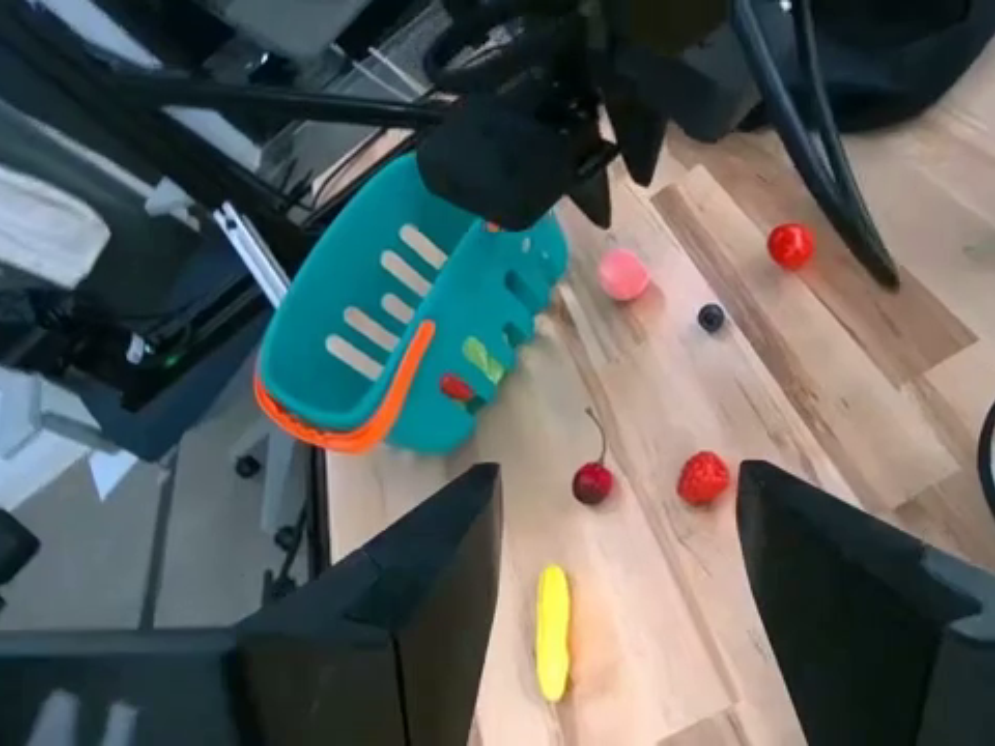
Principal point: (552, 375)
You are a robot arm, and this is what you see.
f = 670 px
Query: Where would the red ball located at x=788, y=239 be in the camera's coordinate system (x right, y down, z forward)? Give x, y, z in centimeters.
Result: (12.6, -7.6, 37.8)
